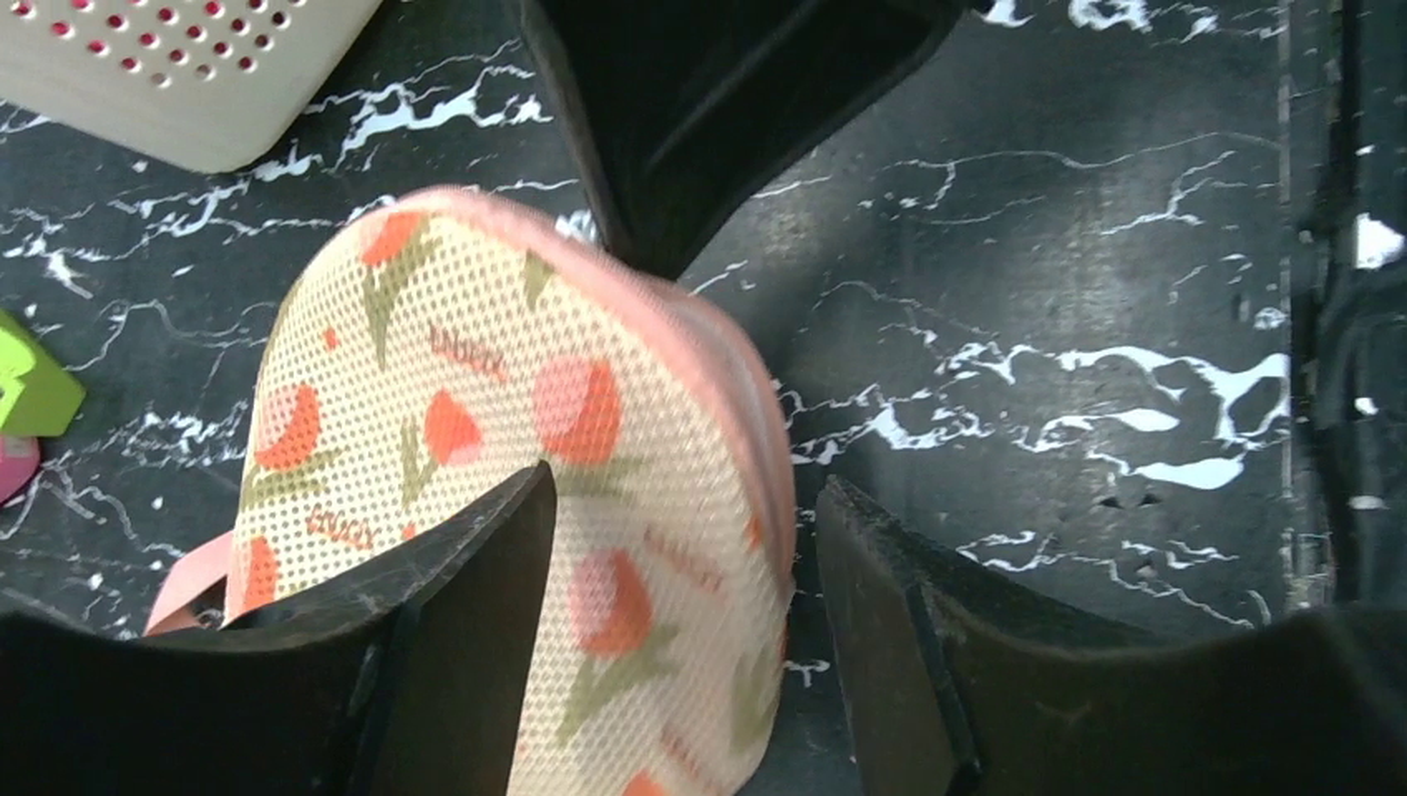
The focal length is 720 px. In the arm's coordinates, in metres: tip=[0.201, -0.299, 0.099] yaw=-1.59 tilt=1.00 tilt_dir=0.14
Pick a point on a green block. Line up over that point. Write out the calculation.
Green block: pixel (42, 393)
Spot straight below the gripper: (681, 495)
Error right in the picture ~ -0.314 m
Error up in the picture ~ 0.041 m
Picture right, in the arm's axes = (cos(yaw), sin(yaw)) = (cos(-1.59), sin(-1.59)) = (-0.019, -1.000)
Picture up, in the arm's axes = (-sin(yaw), cos(yaw)) = (1.000, -0.019)
Move = error right * picture right + error up * picture up = -0.314 * (-0.019, -1.000) + 0.041 * (1.000, -0.019) = (0.047, 0.313) m
Target = tip + move = (0.201, -0.299) + (0.047, 0.313) = (0.248, 0.014) m
Length of the move = sqrt(0.047**2 + 0.313**2) = 0.317 m
Lined up before moving (within 0.02 m)? 0.317 >= 0.02, so no
